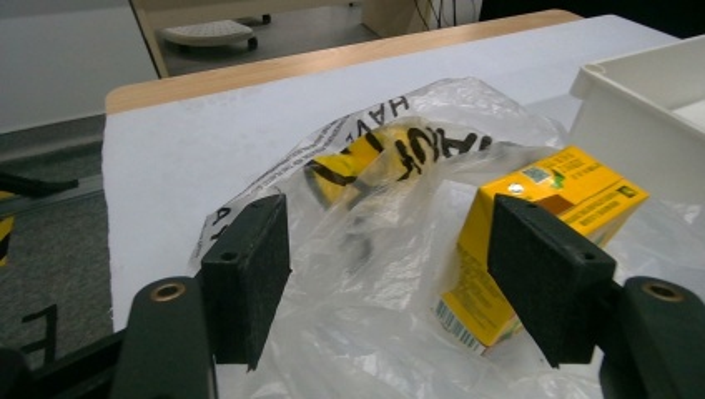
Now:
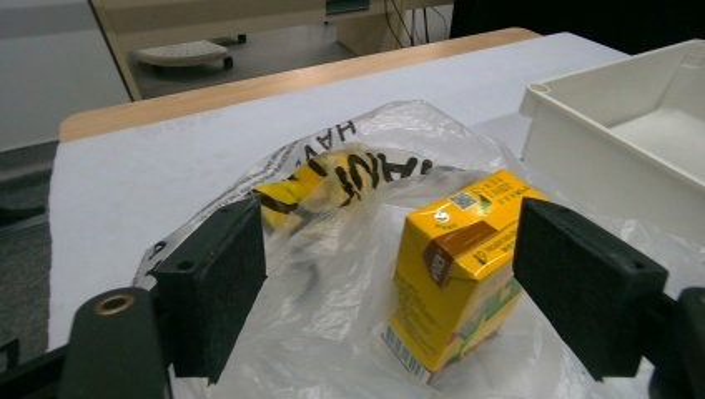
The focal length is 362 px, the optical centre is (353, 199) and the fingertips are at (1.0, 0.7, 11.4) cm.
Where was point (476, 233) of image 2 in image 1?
[552, 206]
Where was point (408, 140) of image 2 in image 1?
[461, 117]
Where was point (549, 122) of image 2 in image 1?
[603, 103]
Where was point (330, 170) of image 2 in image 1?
[388, 144]
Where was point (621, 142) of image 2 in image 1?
[682, 123]
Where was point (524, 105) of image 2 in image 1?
[576, 86]
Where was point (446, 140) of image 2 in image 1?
[501, 118]
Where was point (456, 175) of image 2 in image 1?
[518, 151]
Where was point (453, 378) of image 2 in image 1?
[502, 355]
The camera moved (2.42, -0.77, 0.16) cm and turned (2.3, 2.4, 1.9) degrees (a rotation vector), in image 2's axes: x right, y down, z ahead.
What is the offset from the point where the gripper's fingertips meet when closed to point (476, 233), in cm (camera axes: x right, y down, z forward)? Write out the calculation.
In image 1: (552, 206)
Lens distortion: small
Corrected for the turn = (552, 206) rotated by (-2.3, -2.4, -1.9) degrees = (533, 214)
Disparity in x = 533 - 476 = 57 px
Pixels from centre = 533 - 353 = 180 px
Depth = (focal length * move right - pixels from centre * move ahead) / disparity = (362 * 2.42 - 180 * 0.16) / 57 = (876.04 - 28.8) / 57 = 847.24 / 57 = 14.9 cm
Right of the camera = (x - centre x) * depth / focal length = (476 - 353) * 14.9 / 362 = 5.1 cm
Down from the camera = (y - centre y) * depth / focal length = (233 - 199) * 14.9 / 362 = 1.4 cm
From the fingertips = (right, down, depth) - fingertips = (5.1, 1.4, 14.9) - (1.0, 0.7, 11.4) = (4.1, 0.7, 3.5) cm
Between the fingers? no
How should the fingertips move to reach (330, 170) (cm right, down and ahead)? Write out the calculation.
In image 1: (388, 144)
Lens distortion: small
Corrected for the turn = (388, 144) rotated by (-2.3, -2.4, -1.9) degrees = (371, 158)
Disparity in x = 371 - 330 = 41 px
Pixels from centre = 371 - 353 = 18 px
Depth = (focal length * move right - pixels from centre * move ahead) / disparity = (362 * 2.42 - 18 * 0.16) / 41 = (876.04 - 2.88) / 41 = 873.16 / 41 = 21.3 cm
Right of the camera = (x - centre x) * depth / focal length = (330 - 353) * 21.3 / 362 = -1.4 cm
Down from the camera = (y - centre y) * depth / focal length = (170 - 199) * 21.3 / 362 = -1.7 cm
From the fingertips = (right, down, depth) - fingertips = (-1.4, -1.7, 21.3) - (1.0, 0.7, 11.4) = (-2.4, -2.4, 9.9) cm
Between the fingers? no
